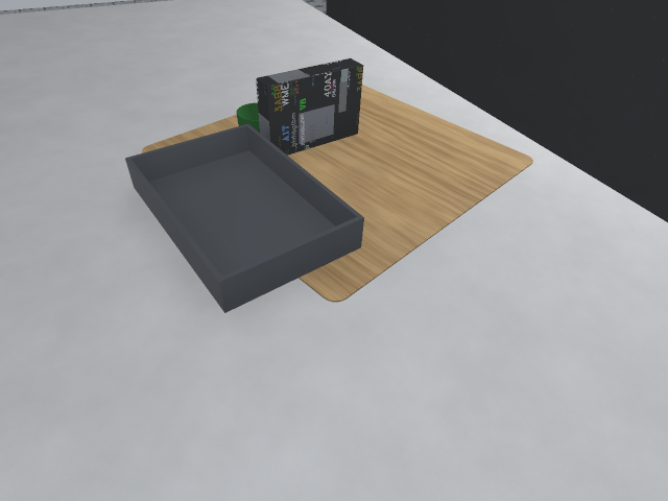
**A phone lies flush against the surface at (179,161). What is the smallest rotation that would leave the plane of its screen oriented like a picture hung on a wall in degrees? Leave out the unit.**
0

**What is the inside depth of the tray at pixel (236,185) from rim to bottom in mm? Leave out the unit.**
31

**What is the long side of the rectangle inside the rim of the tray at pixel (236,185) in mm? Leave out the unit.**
200

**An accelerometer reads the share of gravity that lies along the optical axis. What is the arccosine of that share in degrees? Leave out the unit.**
48

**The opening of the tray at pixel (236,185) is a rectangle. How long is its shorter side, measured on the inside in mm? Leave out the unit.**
130

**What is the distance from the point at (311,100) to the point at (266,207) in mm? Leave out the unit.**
144

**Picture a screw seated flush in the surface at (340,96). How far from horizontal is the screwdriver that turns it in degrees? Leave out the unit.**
0

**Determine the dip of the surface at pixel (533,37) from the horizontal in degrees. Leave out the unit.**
90

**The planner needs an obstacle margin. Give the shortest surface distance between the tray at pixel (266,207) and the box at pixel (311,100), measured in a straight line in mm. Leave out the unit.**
10

